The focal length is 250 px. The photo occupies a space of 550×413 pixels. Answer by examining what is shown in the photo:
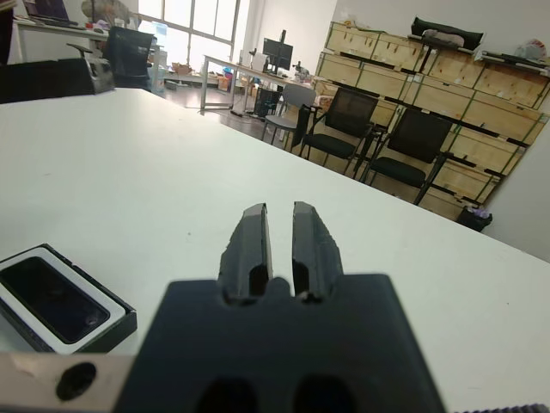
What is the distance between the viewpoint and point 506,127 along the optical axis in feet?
6.600

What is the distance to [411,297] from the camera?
0.299 m

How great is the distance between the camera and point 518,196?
2019 mm

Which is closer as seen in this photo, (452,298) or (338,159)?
(452,298)

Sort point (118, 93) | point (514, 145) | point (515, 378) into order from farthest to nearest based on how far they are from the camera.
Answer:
point (514, 145), point (118, 93), point (515, 378)

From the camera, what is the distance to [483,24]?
207.9 cm

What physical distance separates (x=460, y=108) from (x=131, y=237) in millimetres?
2688

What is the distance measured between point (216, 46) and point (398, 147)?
380.5 cm

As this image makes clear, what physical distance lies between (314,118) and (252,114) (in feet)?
5.620

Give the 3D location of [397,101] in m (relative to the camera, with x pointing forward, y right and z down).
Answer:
(2.546, 1.133, -1.195)

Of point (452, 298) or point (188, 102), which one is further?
point (188, 102)

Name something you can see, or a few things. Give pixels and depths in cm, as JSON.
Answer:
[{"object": "box", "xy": [120, 320], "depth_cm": 17.0}]

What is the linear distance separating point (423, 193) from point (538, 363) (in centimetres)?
224.4

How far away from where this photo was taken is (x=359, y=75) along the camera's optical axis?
8.867 feet

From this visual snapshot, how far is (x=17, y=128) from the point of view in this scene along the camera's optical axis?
0.399 m

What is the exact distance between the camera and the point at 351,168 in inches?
104.60

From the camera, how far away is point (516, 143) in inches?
78.62

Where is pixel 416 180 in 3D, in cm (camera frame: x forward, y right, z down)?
(210.5, 109.2, -33.4)
